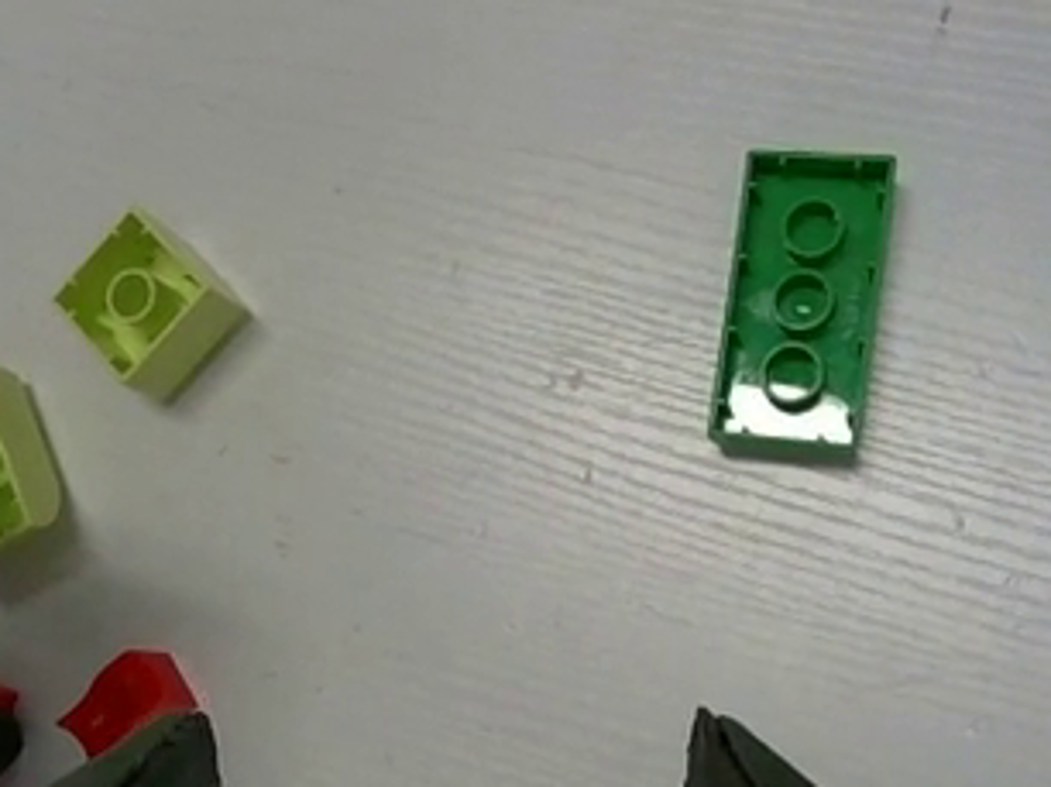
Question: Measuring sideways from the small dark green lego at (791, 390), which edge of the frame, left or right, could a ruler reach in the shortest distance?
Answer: right

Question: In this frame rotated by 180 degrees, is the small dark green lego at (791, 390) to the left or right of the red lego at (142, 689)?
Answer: left

